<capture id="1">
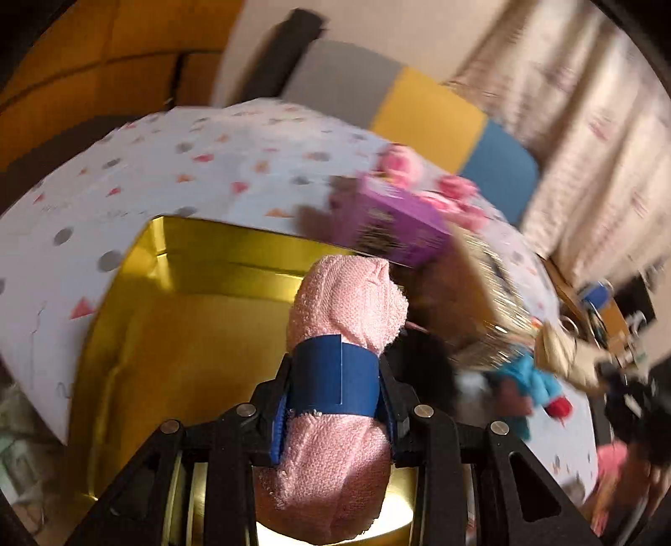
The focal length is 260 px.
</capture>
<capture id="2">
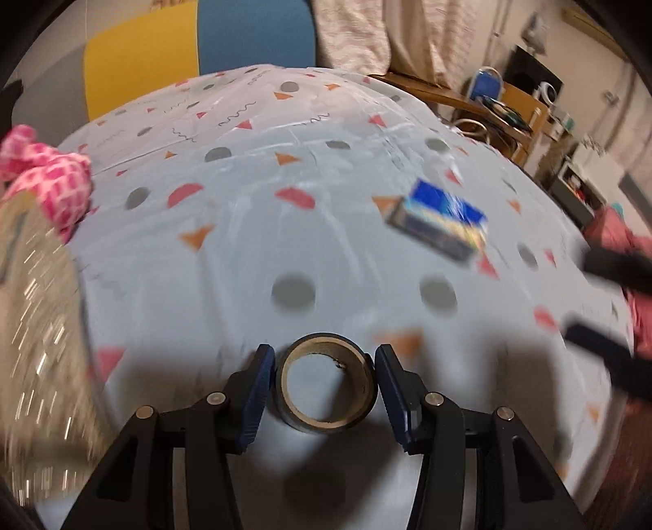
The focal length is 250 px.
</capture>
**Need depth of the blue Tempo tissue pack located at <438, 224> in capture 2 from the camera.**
16.9 cm or so.

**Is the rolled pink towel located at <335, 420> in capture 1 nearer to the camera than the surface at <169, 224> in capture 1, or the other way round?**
That would be the rolled pink towel located at <335, 420> in capture 1.

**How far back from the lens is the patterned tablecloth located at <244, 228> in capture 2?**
Its depth is about 17.3 cm.

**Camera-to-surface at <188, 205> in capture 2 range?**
Depth: 18.3 cm.

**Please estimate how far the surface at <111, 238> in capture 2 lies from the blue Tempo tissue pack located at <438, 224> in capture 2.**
That's roughly 26.8 cm.

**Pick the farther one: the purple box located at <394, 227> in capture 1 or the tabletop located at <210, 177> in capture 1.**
The more distant is the tabletop.

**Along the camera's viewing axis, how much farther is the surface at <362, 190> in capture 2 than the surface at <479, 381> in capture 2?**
9.0 cm behind.

